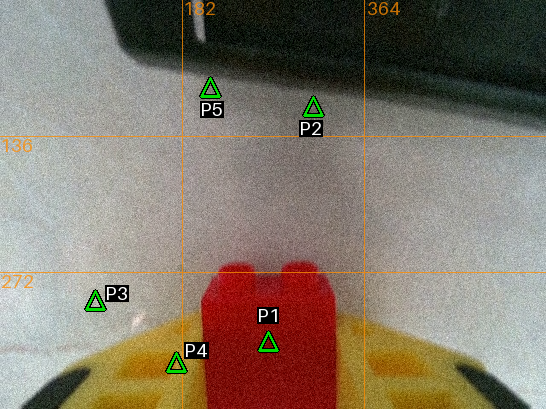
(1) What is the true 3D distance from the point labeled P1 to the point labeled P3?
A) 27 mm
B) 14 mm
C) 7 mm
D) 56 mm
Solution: D) 56 mm
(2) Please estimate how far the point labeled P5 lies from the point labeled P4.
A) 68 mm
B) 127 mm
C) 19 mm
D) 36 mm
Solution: A) 68 mm
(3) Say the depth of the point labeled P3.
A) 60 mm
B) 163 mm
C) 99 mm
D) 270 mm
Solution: C) 99 mm
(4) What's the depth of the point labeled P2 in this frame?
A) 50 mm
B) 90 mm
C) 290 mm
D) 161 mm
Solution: B) 90 mm
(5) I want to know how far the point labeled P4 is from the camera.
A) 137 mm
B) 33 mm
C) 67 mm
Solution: C) 67 mm
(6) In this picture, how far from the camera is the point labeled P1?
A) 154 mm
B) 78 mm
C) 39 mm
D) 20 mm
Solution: B) 78 mm
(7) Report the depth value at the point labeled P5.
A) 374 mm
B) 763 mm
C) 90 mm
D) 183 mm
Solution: C) 90 mm
